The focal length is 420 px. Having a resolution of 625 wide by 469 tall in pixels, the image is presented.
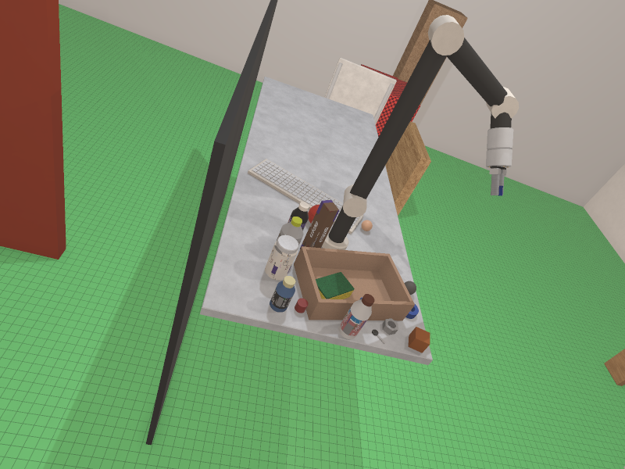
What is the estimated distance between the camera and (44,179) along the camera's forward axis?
5.347ft

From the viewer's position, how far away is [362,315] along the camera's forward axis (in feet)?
3.419

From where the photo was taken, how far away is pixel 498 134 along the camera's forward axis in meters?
1.151

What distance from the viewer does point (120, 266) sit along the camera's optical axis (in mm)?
2003

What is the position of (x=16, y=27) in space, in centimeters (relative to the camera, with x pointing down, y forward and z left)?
(-63.2, 127.9, 90.7)

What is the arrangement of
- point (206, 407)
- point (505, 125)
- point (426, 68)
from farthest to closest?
1. point (206, 407)
2. point (505, 125)
3. point (426, 68)

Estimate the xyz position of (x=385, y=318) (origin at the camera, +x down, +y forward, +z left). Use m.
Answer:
(0.240, 1.192, -0.208)

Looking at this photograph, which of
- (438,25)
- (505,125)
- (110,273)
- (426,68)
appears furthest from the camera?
(110,273)

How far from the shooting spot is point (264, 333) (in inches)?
78.84

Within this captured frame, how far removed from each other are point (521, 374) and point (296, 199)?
5.968 ft

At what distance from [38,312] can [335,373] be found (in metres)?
1.298

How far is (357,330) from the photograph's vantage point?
3.542ft

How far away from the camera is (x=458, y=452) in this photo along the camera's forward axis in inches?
74.39

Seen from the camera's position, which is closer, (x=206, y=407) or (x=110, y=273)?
(x=206, y=407)

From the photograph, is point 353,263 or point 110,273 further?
point 110,273

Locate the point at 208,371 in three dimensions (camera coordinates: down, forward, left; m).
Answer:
(0.579, 1.763, 0.437)

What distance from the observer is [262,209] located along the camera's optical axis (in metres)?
1.382

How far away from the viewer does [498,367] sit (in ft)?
7.801

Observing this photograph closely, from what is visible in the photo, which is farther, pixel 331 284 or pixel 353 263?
pixel 353 263

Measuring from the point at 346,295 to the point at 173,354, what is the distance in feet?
1.643

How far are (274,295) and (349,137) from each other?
1186 mm

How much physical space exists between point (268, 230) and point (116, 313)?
0.939 metres

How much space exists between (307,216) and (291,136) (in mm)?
687
